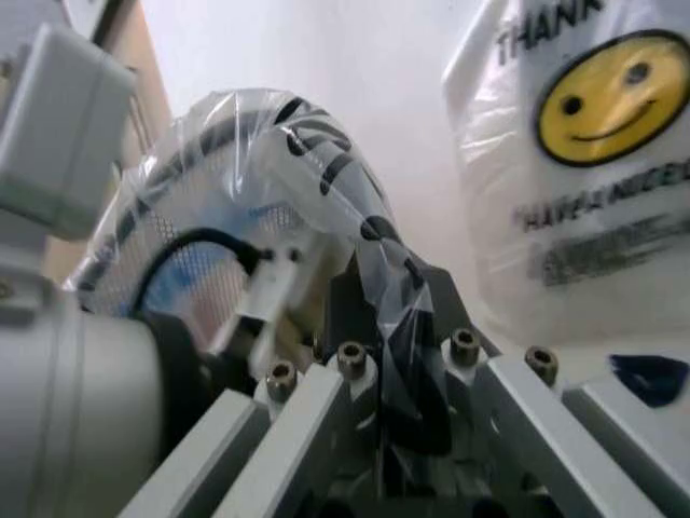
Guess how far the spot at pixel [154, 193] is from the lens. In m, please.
0.171 m

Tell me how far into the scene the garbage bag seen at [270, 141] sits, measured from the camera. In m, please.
0.141 m

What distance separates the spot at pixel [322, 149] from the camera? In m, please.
0.132 m

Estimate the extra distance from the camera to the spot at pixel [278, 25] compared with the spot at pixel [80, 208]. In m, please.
0.484 m

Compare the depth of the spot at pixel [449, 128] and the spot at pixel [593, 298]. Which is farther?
The spot at pixel [449, 128]

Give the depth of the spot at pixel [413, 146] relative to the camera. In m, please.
0.491 m

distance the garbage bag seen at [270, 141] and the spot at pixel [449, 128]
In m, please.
0.367 m

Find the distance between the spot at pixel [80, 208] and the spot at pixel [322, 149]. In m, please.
0.080 m

